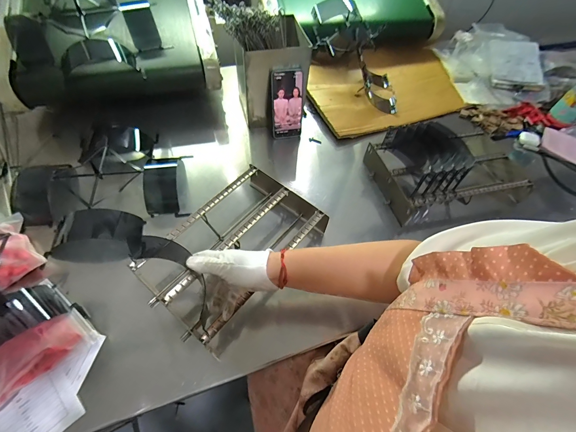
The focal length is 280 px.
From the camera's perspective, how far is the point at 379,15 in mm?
1017

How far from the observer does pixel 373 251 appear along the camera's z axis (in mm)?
397

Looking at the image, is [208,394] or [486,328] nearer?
[486,328]

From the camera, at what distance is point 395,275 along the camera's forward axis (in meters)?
0.372

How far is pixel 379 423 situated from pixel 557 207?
191.3 cm

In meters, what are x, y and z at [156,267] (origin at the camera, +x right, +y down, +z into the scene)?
(-0.244, 0.095, 0.524)

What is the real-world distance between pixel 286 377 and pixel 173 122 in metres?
0.676

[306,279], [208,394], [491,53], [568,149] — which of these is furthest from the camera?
[208,394]

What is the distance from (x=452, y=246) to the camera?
328mm

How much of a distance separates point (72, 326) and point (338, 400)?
16.82 inches

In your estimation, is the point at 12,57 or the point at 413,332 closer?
the point at 413,332

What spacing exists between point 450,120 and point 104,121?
95.8 centimetres

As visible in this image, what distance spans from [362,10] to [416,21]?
20.5 centimetres

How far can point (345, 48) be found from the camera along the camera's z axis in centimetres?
78.3

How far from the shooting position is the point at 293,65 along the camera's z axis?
2.104 feet

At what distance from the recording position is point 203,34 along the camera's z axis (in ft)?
2.392

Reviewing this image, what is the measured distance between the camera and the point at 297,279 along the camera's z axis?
0.386 metres

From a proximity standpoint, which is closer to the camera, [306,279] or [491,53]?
[306,279]

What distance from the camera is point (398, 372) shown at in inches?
9.03

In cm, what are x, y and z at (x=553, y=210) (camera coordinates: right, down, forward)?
(144.6, -3.1, 153.7)

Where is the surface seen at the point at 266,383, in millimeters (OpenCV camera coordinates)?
(-36, 289, 487)

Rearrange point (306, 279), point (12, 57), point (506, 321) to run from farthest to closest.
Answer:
point (12, 57) → point (306, 279) → point (506, 321)

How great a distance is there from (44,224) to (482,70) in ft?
4.214
